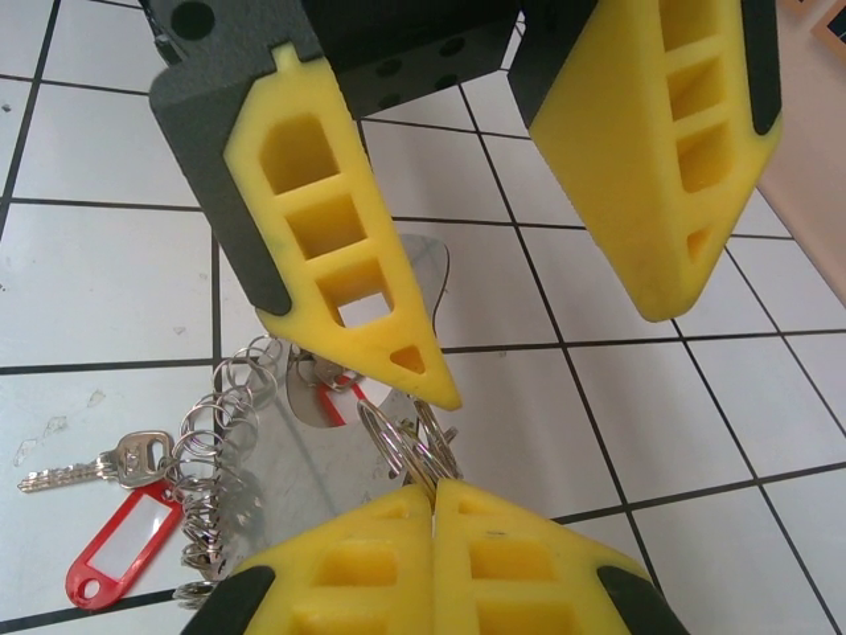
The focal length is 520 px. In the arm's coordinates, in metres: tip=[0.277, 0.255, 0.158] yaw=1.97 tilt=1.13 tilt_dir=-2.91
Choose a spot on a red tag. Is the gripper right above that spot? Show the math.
Red tag: at (98, 581)
Where the gripper would land: (311, 622)
Error right in the image ≈ -0.080 m
Error up in the image ≈ 0.011 m
Image right, in the arm's axes = (cos(yaw), sin(yaw)) = (cos(1.97), sin(1.97)) = (-0.389, 0.921)
Image up, in the arm's axes = (-sin(yaw), cos(yaw)) = (-0.921, -0.389)
Move = error right · image right + error up · image up = -0.080 · (-0.389, 0.921) + 0.011 · (-0.921, -0.389) = (0.021, -0.078) m
Goal = tip + move = (0.277, 0.255) + (0.021, -0.078) = (0.298, 0.177) m
Distance to move = √(0.021² + (-0.078)²) = 0.081 m
Lined up (within 0.02 m)? 0.081 ≥ 0.02, so no
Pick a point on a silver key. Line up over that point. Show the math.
Silver key: at (127, 463)
Where the gripper would land: (311, 622)
Error right in the image ≈ -0.083 m
Error up in the image ≈ 0.056 m
Image right, in the arm's axes = (cos(yaw), sin(yaw)) = (cos(1.97), sin(1.97)) = (-0.389, 0.921)
Image up, in the arm's axes = (-sin(yaw), cos(yaw)) = (-0.921, -0.389)
Move = error right · image right + error up · image up = -0.083 · (-0.389, 0.921) + 0.056 · (-0.921, -0.389) = (-0.019, -0.098) m
Goal = tip + move = (0.277, 0.255) + (-0.019, -0.098) = (0.258, 0.157) m
Distance to move = √((-0.019)² + (-0.098)²) = 0.100 m
Lined up before the move (within 0.02 m)? 0.100 ≥ 0.02, so no
